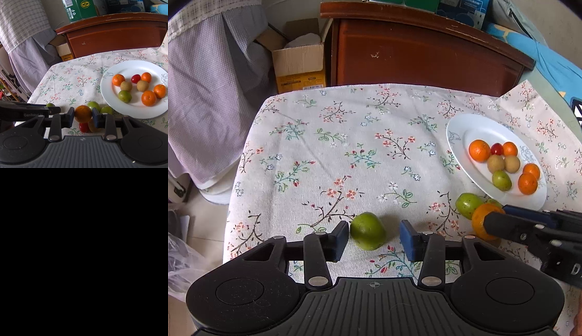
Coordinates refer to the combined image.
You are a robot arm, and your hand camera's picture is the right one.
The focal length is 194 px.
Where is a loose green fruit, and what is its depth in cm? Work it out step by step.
Position in the image: (368, 230)
Edge pixels: (353, 239), (382, 224)
Size in pixels = √((382 - 353)² + (239 - 224)²) = 33 px
Real size ≈ 2.6 cm
Distance = focal length · real size / size in pixels = 194 · 2.6 / 33 = 15.3 cm
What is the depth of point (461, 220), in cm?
19.3
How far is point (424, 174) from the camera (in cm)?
22.5
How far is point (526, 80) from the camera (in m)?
0.300
